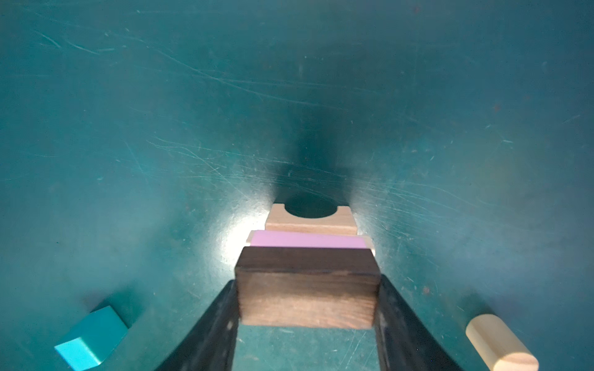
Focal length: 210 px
Range to the brown brick @ (307, 282)? Round it.
8 centimetres.

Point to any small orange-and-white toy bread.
Not visible.

